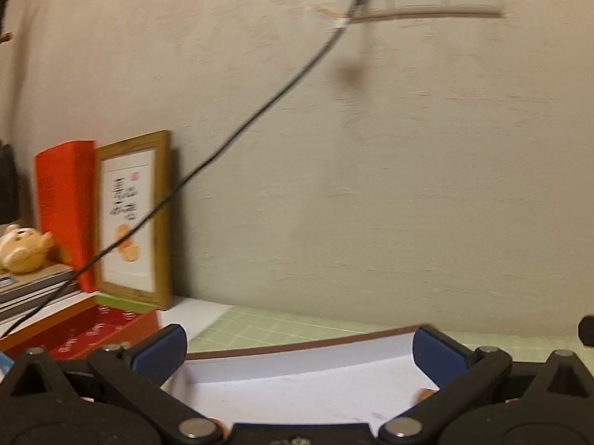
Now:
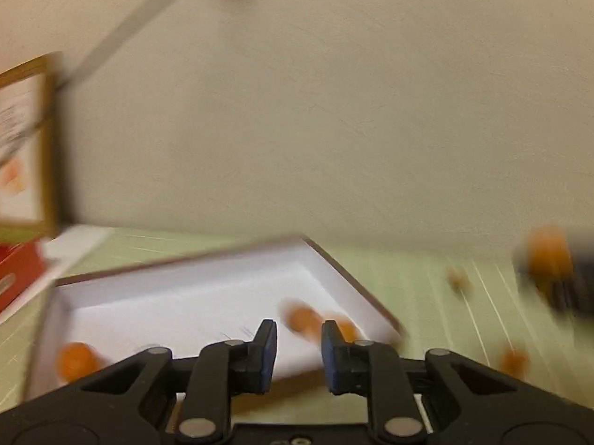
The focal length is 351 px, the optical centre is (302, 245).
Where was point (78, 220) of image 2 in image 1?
[192, 294]
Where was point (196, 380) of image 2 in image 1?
on the gripper
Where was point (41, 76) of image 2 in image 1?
[159, 150]
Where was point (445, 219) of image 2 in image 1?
[554, 299]
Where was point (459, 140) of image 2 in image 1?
[565, 221]
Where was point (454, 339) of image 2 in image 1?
hidden
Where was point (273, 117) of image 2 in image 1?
[395, 206]
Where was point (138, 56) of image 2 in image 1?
[258, 140]
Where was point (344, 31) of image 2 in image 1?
[457, 119]
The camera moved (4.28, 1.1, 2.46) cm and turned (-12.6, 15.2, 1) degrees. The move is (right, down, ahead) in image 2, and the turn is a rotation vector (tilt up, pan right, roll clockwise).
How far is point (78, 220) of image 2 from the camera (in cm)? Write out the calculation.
Match in image 1: (192, 294)
Lens distortion: too large to triangulate
Depth by eye ≈ 61.2 cm
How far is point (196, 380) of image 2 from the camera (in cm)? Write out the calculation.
Match in image 1: it moves with the camera, so can't triangulate
Depth by eye ≈ 7.9 cm
